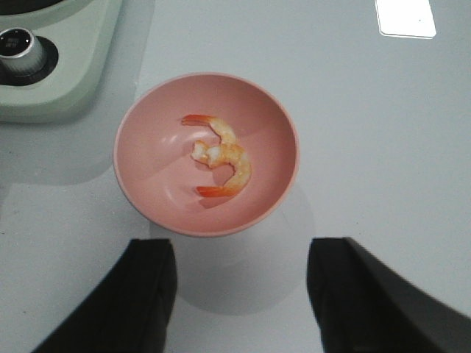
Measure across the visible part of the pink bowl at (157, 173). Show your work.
True size ~ 13.5 cm
Edges: (114, 154), (298, 154)
Size in the image = 298 - 114 = 184 px
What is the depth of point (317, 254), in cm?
10.4
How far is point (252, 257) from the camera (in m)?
0.293
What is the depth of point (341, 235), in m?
0.305
